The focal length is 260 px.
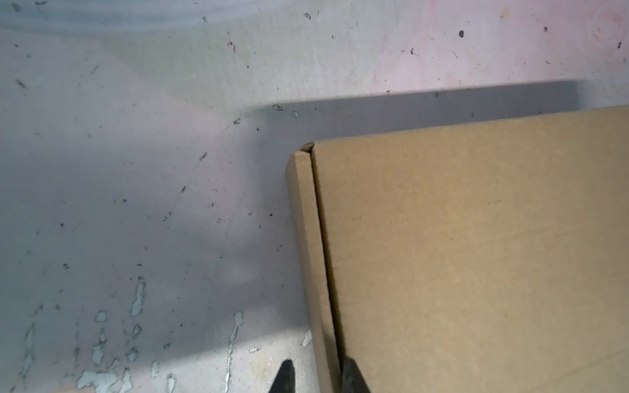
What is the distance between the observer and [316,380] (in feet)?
0.431

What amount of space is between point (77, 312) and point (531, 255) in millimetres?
206

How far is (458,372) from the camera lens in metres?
0.105

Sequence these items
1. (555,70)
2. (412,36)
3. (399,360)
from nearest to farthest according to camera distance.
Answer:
(399,360), (412,36), (555,70)

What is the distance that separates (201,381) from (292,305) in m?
0.054

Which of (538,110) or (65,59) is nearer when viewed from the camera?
(65,59)

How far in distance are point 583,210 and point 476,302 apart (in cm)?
7.3

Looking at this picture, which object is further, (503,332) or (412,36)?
(412,36)

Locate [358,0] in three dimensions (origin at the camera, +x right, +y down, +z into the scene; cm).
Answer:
(2.4, -10.0, 15.4)

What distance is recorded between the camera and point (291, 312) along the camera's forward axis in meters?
0.132

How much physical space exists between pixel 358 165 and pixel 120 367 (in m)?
0.135

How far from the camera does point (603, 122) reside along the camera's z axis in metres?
0.134

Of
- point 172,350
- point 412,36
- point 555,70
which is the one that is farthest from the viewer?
point 555,70

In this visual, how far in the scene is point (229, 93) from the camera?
13.4cm

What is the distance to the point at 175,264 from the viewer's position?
122 mm

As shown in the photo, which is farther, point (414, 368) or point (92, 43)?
point (92, 43)

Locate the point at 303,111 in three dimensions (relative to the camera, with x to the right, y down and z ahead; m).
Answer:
(-0.006, -0.040, 0.142)

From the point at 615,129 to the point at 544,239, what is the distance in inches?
2.68

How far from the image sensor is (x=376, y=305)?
0.098 m

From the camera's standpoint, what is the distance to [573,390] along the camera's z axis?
4.66 inches

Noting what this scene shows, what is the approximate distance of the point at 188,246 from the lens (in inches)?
4.89

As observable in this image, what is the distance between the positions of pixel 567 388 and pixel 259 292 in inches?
6.09

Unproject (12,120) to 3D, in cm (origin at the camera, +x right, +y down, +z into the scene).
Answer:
(-12.7, -3.0, 11.4)
